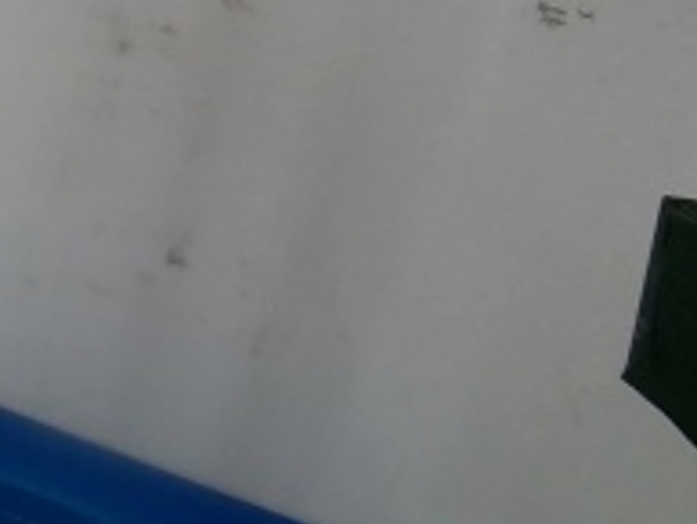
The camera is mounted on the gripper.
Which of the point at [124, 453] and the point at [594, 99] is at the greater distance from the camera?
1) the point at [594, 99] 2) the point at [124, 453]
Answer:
2
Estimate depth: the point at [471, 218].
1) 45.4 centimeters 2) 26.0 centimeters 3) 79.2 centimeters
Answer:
2
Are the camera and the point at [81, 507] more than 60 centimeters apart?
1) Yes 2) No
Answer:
2
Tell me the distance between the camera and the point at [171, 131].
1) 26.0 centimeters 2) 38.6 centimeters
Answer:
1
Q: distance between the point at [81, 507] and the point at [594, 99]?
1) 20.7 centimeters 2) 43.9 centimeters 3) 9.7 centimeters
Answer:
1
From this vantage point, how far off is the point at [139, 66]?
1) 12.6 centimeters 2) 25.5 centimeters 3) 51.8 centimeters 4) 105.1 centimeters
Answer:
2
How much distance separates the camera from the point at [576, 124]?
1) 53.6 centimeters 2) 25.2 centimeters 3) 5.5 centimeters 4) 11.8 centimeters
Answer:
2
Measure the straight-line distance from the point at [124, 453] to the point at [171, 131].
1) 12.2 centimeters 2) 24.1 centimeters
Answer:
1
